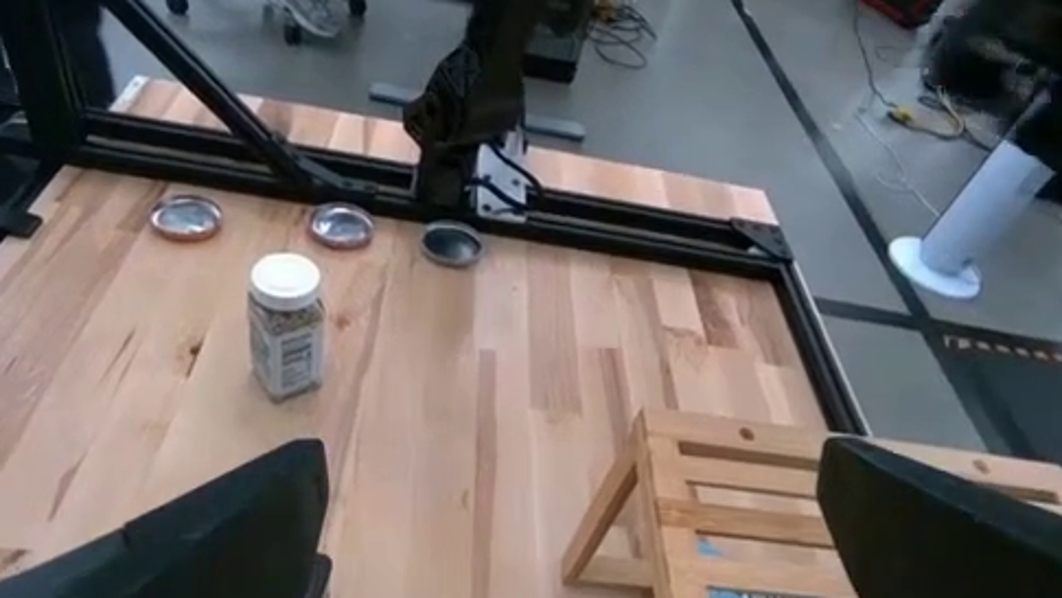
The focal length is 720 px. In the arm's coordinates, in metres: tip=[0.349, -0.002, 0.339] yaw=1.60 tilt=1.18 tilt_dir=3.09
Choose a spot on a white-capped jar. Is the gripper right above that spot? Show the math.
White-capped jar: at (285, 279)
Going straight down, the gripper lands: below the picture
Offset right in the picture ≈ -0.114 m
Offset up in the picture ≈ 0.312 m
Picture right, in the arm's axes = (cos(yaw), sin(yaw)) = (cos(1.60), sin(1.60)) = (-0.029, 1.000)
Picture up, in the arm's axes = (-sin(yaw), cos(yaw)) = (-1.000, -0.029)
Move = offset right × picture right + offset up × picture up = -0.114 × (-0.029, 1.000) + 0.312 × (-1.000, -0.029) = (-0.309, -0.123) m
Goal = tip + move = (0.349, -0.002) + (-0.309, -0.123) = (0.040, -0.125) m
Distance to move = √((-0.309)² + (-0.123)²) = 0.333 m
Lined up (within 0.02 m)? 0.333 ≥ 0.02, so no
